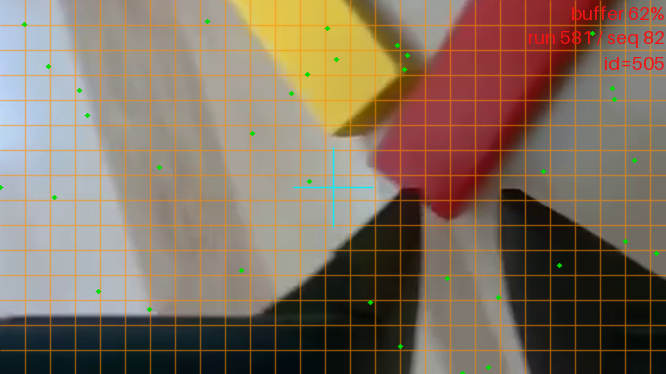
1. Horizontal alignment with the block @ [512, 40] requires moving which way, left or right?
right
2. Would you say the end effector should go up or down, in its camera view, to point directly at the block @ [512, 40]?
up
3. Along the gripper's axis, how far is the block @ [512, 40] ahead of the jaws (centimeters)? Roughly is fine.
2
